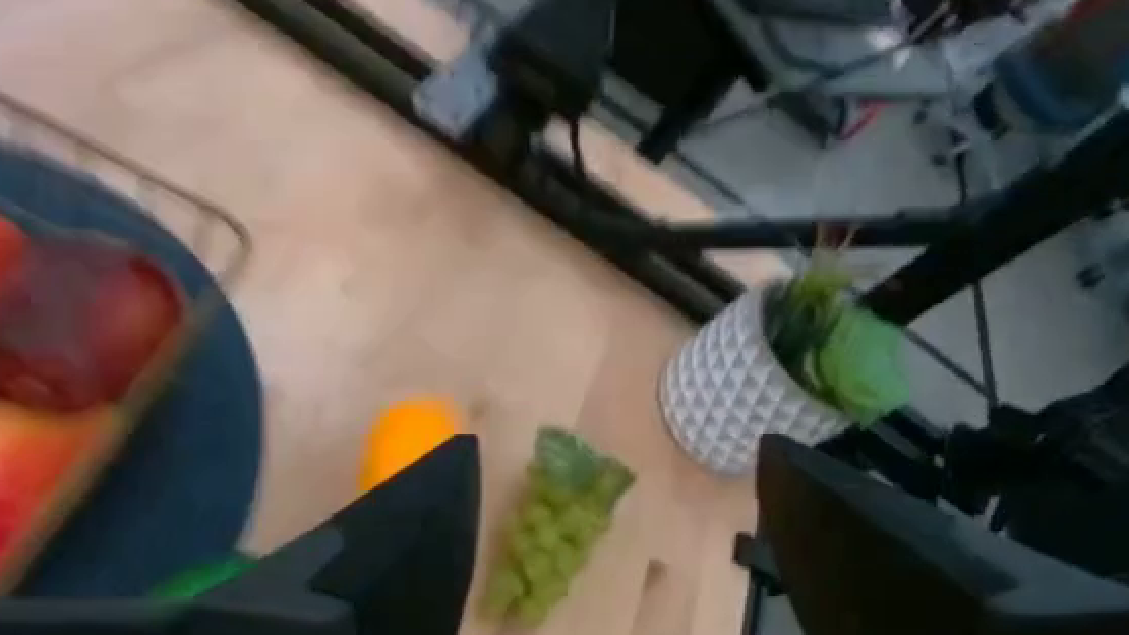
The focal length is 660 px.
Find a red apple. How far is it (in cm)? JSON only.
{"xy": [88, 314], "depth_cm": 28.1}
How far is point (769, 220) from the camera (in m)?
0.56
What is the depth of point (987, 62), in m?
3.76
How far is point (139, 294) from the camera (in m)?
0.30
